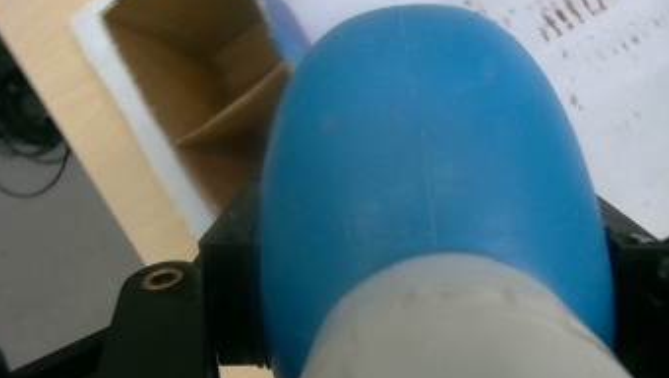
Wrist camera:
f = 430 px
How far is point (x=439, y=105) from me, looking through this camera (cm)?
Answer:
7.5
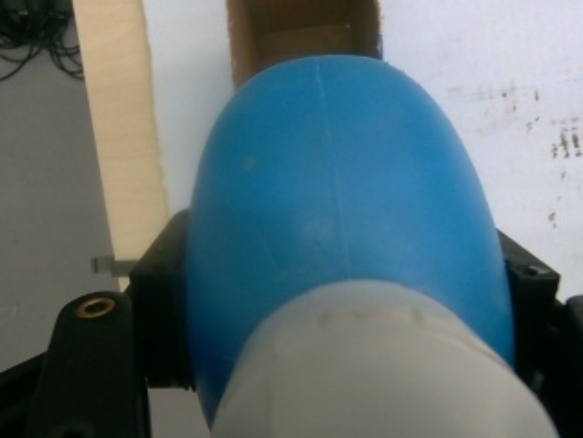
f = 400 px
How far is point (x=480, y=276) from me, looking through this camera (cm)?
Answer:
7.5
